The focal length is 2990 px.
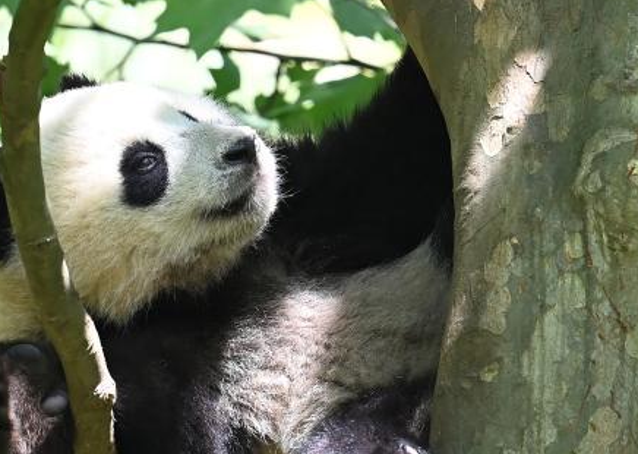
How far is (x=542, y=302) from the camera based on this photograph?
3.86 metres

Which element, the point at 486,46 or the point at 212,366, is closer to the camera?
the point at 486,46

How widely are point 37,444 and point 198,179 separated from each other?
0.97 meters

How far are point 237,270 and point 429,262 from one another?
0.43 meters

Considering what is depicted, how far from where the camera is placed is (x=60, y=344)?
12.5 feet

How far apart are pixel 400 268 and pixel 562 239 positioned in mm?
2240

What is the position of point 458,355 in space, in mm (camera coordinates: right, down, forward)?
(186, 170, 3988)

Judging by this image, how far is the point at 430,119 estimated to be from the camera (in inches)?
243

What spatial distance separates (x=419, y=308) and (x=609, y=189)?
6.74 ft

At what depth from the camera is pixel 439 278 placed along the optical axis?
19.6 feet

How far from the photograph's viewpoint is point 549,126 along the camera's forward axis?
13.1ft

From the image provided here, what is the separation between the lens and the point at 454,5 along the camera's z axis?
4.29 meters

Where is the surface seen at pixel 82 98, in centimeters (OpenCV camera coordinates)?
(-52, -28, 651)

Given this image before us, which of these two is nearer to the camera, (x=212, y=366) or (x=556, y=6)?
(x=556, y=6)

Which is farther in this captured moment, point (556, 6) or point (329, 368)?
point (329, 368)

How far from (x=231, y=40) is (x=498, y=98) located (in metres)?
6.65

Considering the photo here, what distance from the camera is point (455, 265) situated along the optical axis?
4161 mm

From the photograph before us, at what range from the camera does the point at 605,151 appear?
3909mm

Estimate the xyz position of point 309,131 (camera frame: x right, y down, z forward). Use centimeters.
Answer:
(-2, -24, 734)

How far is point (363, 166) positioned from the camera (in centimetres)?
641

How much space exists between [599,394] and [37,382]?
177cm
